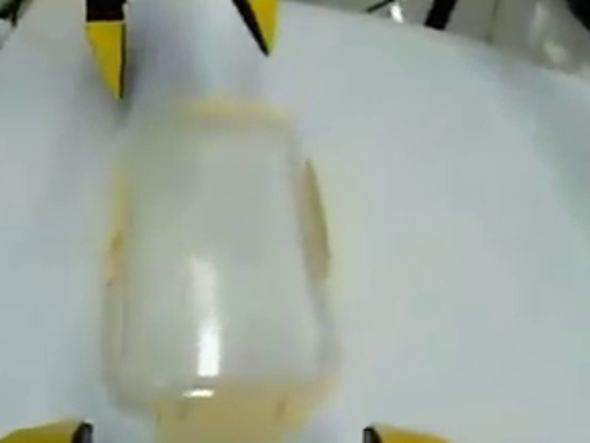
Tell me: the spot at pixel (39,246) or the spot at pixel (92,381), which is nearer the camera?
The spot at pixel (92,381)
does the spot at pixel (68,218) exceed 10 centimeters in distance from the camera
Yes
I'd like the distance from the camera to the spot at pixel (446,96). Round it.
35 centimeters
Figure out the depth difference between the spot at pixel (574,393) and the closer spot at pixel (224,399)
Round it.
4 centimeters
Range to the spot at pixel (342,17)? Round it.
39 centimeters
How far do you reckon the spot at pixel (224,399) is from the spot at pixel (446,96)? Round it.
30 centimeters
